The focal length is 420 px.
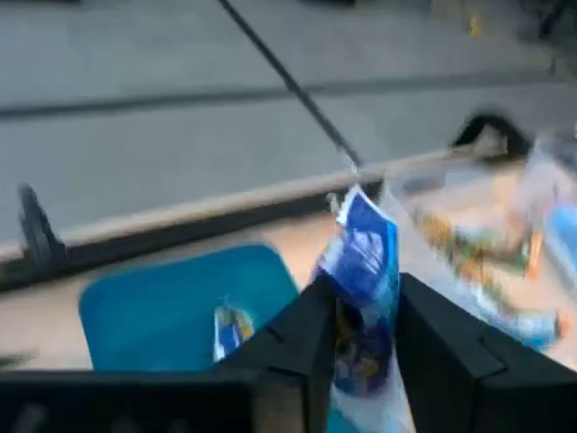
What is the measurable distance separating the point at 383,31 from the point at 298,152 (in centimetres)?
179.0

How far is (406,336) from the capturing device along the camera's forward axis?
86mm

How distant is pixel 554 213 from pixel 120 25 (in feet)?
7.84

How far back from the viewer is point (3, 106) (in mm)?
1684

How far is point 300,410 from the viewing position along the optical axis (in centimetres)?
4.8

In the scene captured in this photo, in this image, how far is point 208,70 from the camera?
218.8cm

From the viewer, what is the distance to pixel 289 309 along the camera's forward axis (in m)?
0.08

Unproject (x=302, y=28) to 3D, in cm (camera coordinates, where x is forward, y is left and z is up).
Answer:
(281.8, -9.6, 126.0)

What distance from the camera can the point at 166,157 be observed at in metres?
1.68

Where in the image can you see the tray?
[159, 307]

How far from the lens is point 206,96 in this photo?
2030 millimetres

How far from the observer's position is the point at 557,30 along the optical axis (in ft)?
12.20

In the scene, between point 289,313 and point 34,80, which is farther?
point 34,80

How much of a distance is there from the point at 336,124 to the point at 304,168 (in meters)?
0.44

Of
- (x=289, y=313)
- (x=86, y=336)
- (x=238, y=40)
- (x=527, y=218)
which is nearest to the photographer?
(x=289, y=313)

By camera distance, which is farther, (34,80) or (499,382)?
(34,80)

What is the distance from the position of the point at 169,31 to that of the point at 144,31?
0.417ft

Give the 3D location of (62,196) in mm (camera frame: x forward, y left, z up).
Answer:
(1447, 741, 65)
